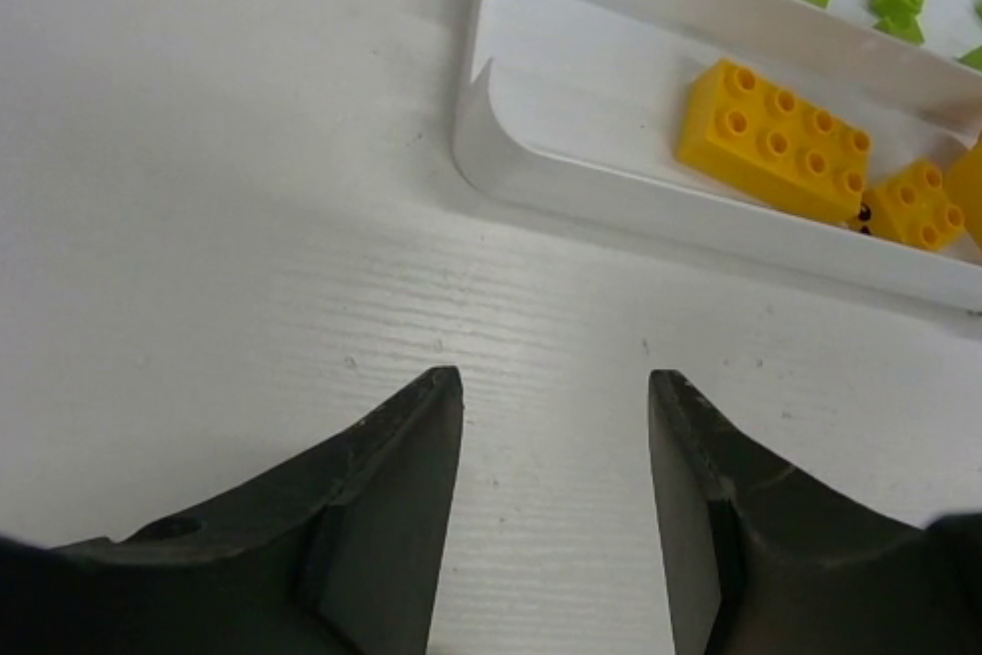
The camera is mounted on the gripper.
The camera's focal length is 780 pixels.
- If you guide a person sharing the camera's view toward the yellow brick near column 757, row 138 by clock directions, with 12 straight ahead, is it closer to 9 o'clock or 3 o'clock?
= 3 o'clock
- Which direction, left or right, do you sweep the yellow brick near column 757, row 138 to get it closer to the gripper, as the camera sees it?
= left
